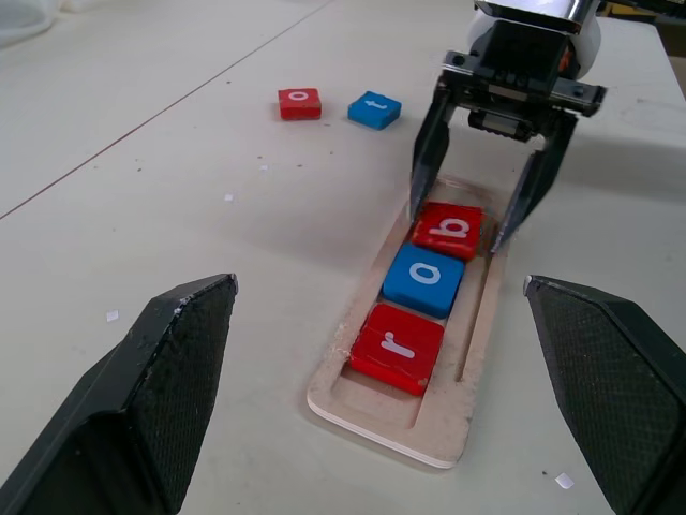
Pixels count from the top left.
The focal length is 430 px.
<question>What's the distance to the wooden tray at (473,354) from the camera position in cm? Leave out the unit.</question>
<answer>16.5</answer>
<question>Let me know the depth of the point at (129,475). Use cm. Leave out the unit.</question>
<answer>6.0</answer>
<question>Depth of the point at (442,226) from the viewer in cm? Leave out the unit.</question>
<answer>20.9</answer>
<question>Of the point at (249,177) and the point at (152,485), which one is farther from the camera?</question>
<answer>point at (249,177)</answer>
